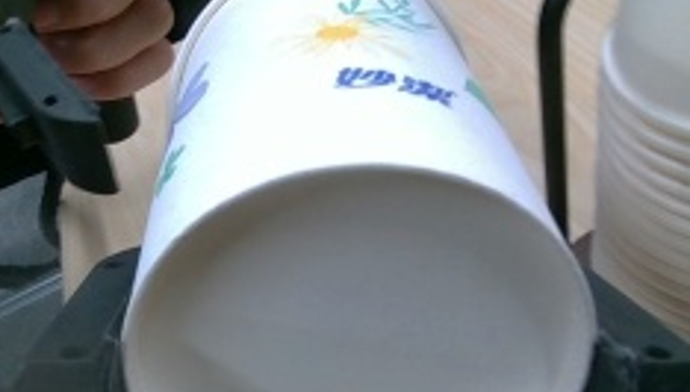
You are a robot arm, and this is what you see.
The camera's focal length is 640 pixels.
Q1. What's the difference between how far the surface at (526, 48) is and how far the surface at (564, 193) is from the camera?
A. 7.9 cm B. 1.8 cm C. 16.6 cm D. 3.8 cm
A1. C

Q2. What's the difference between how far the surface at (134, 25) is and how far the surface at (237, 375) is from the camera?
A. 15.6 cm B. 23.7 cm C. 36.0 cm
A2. A

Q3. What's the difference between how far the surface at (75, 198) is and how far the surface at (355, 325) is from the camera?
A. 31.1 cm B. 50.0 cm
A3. A

